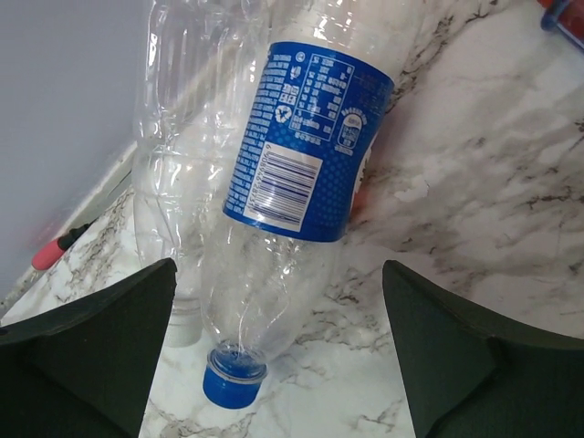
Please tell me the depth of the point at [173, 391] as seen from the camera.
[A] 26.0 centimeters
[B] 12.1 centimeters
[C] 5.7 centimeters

[A] 26.0 centimeters

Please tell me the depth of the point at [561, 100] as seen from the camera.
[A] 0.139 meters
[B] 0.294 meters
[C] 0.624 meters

[A] 0.139 meters

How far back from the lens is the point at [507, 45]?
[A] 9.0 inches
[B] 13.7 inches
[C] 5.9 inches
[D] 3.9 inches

[C] 5.9 inches

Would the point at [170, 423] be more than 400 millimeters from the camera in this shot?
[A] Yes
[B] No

[B] No

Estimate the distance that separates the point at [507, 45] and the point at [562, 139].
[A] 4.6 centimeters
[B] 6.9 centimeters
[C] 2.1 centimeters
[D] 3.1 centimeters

[A] 4.6 centimeters

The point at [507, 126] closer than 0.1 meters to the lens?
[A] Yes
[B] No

[B] No

